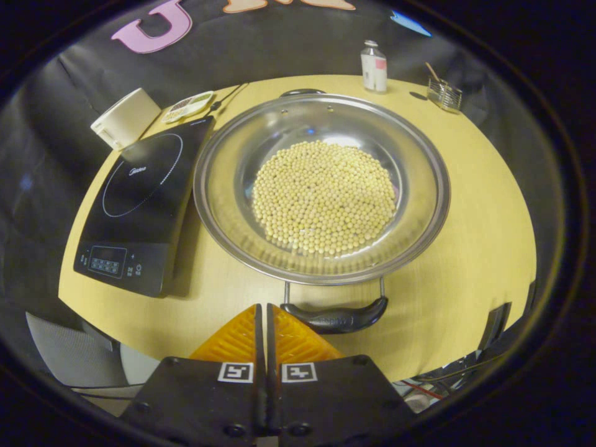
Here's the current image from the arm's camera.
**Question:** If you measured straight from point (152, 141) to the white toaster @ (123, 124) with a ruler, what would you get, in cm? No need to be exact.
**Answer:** 25 cm

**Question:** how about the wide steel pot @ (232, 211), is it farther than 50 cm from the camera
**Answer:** nope

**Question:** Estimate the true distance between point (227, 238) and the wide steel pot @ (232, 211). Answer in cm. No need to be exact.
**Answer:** 6 cm

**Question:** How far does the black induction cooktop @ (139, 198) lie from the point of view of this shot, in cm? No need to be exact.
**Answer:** 21 cm

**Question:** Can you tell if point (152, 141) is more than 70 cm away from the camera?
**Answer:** nope

